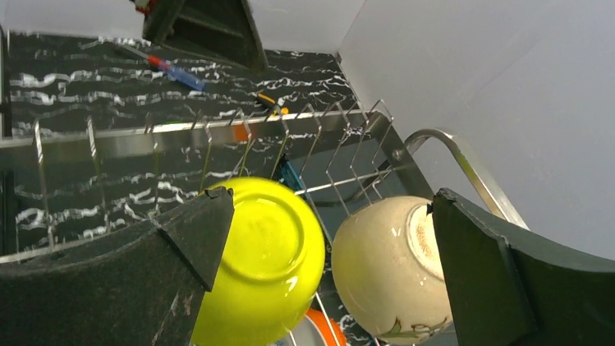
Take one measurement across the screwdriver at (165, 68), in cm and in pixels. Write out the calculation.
True size ≈ 18.7 cm
Endpoints: (119, 44), (204, 88)
Apparent size = √((204 − 119)² + (88 − 44)²) = 96 px
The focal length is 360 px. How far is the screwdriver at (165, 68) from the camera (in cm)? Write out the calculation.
Depth = focal length × true size / apparent size = 360 × 18.7 / 96 = 70.1 cm
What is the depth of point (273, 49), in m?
0.942
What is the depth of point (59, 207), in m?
0.508
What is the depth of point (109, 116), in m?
0.622
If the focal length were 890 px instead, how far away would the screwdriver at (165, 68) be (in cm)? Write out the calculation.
Depth = focal length × true size / apparent size = 890 × 18.7 / 96 = 173.4 cm
